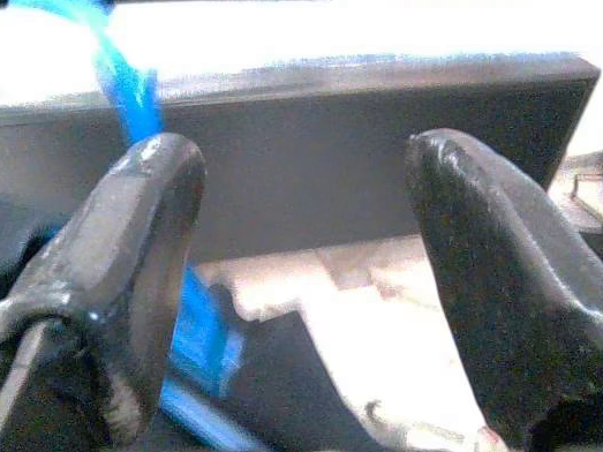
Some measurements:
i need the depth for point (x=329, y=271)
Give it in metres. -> 1.142 m.
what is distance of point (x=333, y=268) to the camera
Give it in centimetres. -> 115.3 cm.
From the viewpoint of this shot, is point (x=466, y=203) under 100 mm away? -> Yes.
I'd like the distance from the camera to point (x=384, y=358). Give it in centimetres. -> 97.0 cm.
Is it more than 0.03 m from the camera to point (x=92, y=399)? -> Yes.
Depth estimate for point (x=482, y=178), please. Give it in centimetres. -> 7.1 cm.
